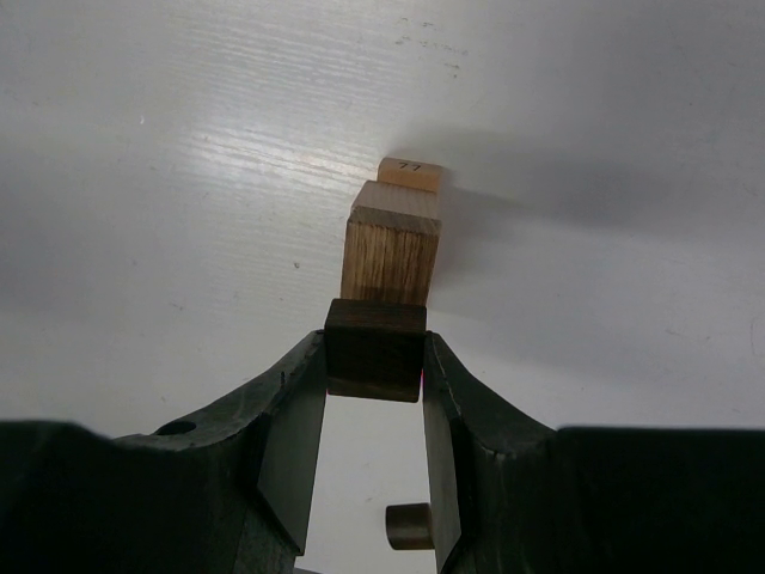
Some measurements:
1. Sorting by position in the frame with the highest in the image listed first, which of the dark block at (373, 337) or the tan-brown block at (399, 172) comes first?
The tan-brown block
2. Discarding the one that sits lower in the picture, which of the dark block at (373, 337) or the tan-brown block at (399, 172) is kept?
The tan-brown block
